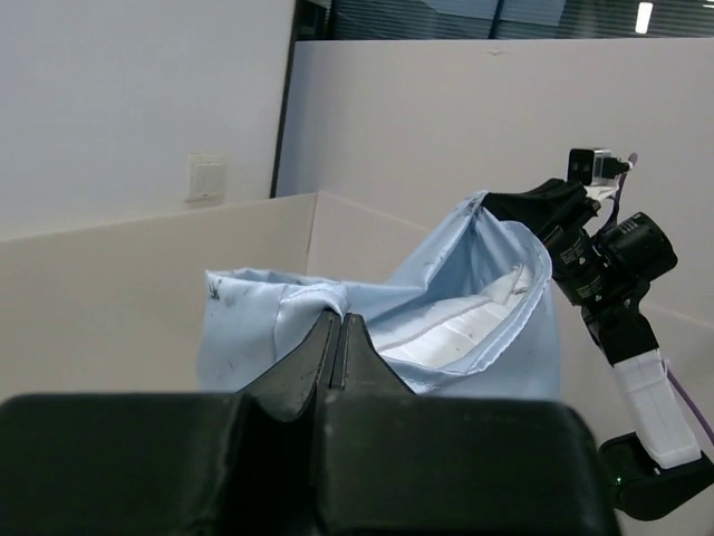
between the spot at pixel (x=298, y=243) and the spot at pixel (x=391, y=112) which is further from camera
Answer:
The spot at pixel (x=298, y=243)
is the spot at pixel (x=548, y=174) more distant from the lens than the spot at pixel (x=700, y=184)
True or false?
Answer:
True
Give the depth of the spot at pixel (x=261, y=75) relative to the camera. Give it in inches. A rough figure will do. Don't use digits.
Answer:
Thirty-four inches
